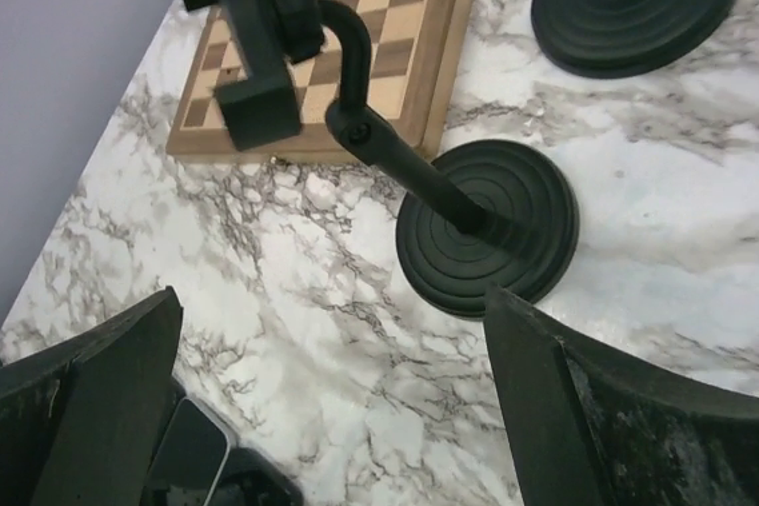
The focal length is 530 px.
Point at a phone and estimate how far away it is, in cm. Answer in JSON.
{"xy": [191, 457], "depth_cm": 39.6}
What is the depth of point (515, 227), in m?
0.297
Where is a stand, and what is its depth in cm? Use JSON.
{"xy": [487, 216], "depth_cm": 30.7}
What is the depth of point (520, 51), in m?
0.347
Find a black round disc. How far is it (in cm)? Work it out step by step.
Position in the image: (451, 266)
Edges: (398, 251), (575, 202)
Apparent span = sqrt((575 - 398)^2 + (251 - 202)^2) = 184 px
Physical span ≈ 11.0 cm
Distance from the camera = focal length * physical span / apparent span = 530 * 11.0 / 184 = 31.7 cm
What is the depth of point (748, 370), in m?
0.233
